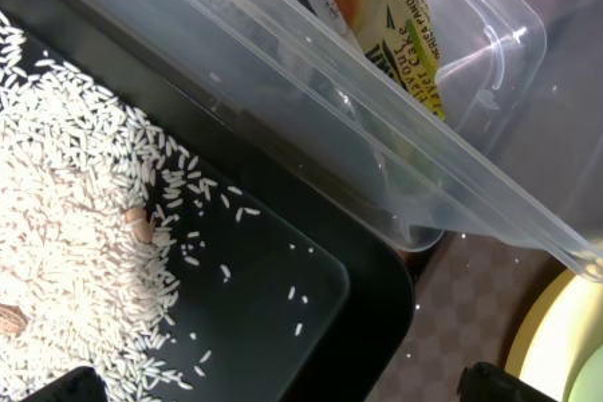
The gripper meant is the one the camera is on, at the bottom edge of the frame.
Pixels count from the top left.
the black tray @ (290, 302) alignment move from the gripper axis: right by 5 mm, then down by 44 mm
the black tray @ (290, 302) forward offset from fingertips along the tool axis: 97 mm
